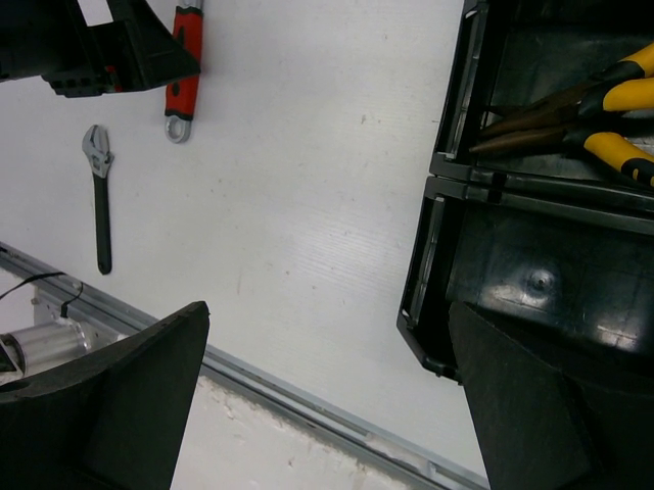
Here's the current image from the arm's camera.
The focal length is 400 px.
[request] Taking the yellow pliers at <564, 117> as the reference point, is the red-handled wrench at <187, 31> to the right or to the left in the picture?
1) right
2) left
[reply] 2
[request] To place the yellow pliers at <564, 117> at the red-handled wrench at <187, 31>, would a person move it down or up in the picture?
1) down
2) up
[reply] 2
[request] Is the yellow pliers at <564, 117> farther from the camera or closer to it than the red-handled wrench at <187, 31>?
1) farther
2) closer
[reply] 2
